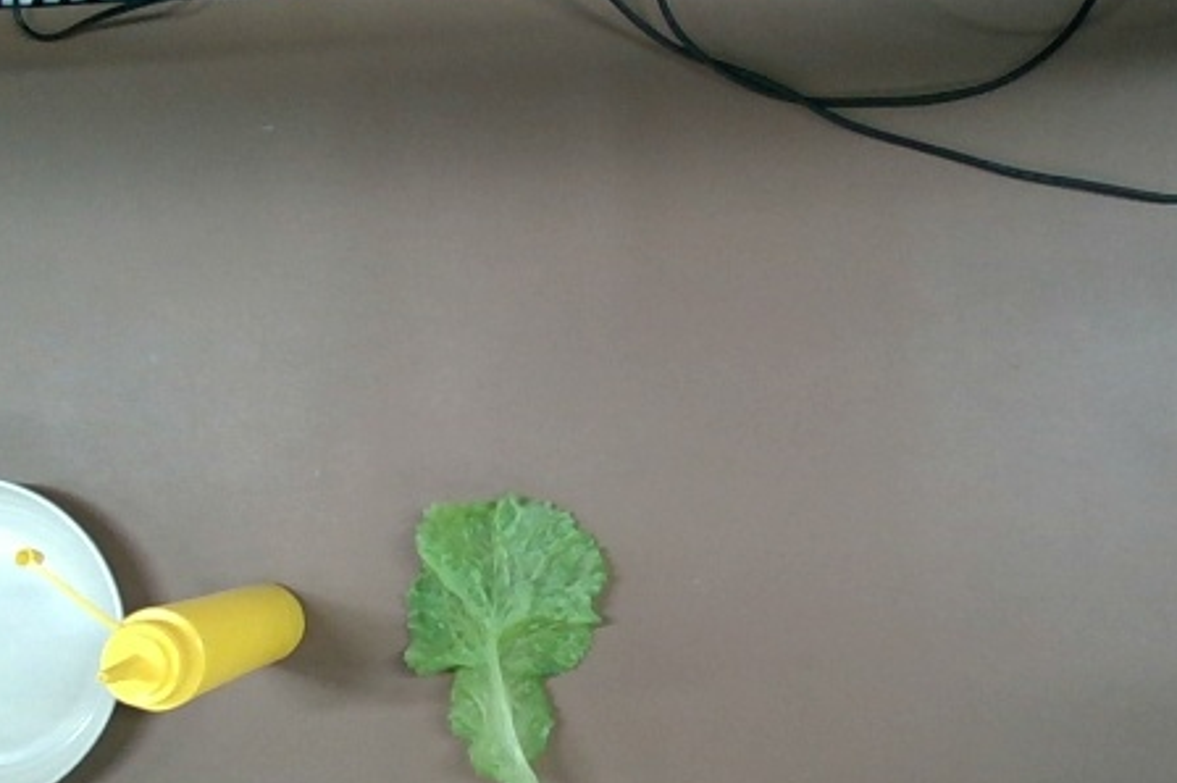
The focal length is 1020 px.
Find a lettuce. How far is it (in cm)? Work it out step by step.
Location: (505, 629)
Endpoints: (456, 734), (534, 500)
Size in the image = sqrt((534 - 456)**2 + (734 - 500)**2) = 247 px
True size ~ 14.1 cm
Depth = focal length * true size / size in the image = 1020 * 14.1 / 247 = 58.2 cm
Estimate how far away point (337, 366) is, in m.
0.606
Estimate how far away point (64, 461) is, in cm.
61.7
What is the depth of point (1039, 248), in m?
0.581
